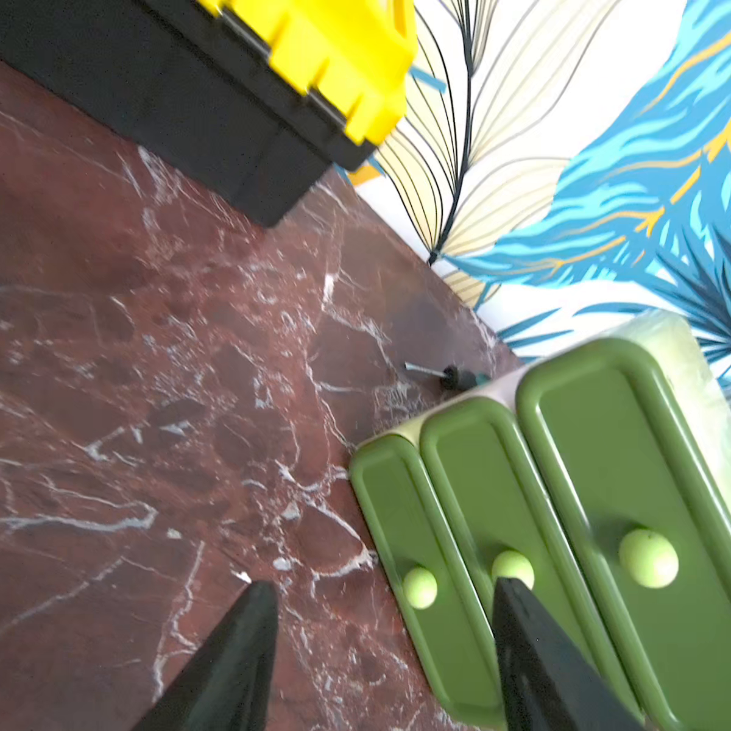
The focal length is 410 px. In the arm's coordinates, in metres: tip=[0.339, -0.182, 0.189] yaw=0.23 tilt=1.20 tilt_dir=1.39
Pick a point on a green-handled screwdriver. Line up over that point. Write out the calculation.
Green-handled screwdriver: pixel (455, 379)
Spot straight below the gripper: (121, 616)
Error right in the image: about 0.269 m
Error up in the image: about 0.222 m
Image right, in the arm's axes = (cos(yaw), sin(yaw)) = (cos(0.23), sin(0.23)) = (0.974, 0.228)
Image up, in the arm's axes = (-sin(yaw), cos(yaw)) = (-0.228, 0.974)
Move = error right * image right + error up * image up = 0.269 * (0.974, 0.228) + 0.222 * (-0.228, 0.974) = (0.211, 0.278) m
Target = tip + move = (0.339, -0.182) + (0.211, 0.278) = (0.550, 0.096) m
Distance to move = sqrt(0.211^2 + 0.278^2) = 0.349 m
Lined up before moving (within 0.02 m)? 0.349 >= 0.02, so no
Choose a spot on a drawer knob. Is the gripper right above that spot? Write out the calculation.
Drawer knob: pixel (419, 585)
Spot straight below the gripper: (121, 616)
Error right in the image: about 0.170 m
Error up in the image: about 0.020 m
Image right, in the arm's axes = (cos(yaw), sin(yaw)) = (cos(0.23), sin(0.23)) = (0.974, 0.228)
Image up, in the arm's axes = (-sin(yaw), cos(yaw)) = (-0.228, 0.974)
Move = error right * image right + error up * image up = 0.170 * (0.974, 0.228) + 0.020 * (-0.228, 0.974) = (0.161, 0.058) m
Target = tip + move = (0.339, -0.182) + (0.161, 0.058) = (0.500, -0.124) m
Distance to move = sqrt(0.161^2 + 0.058^2) = 0.171 m
Lined up (within 0.02 m)? 0.171 >= 0.02, so no
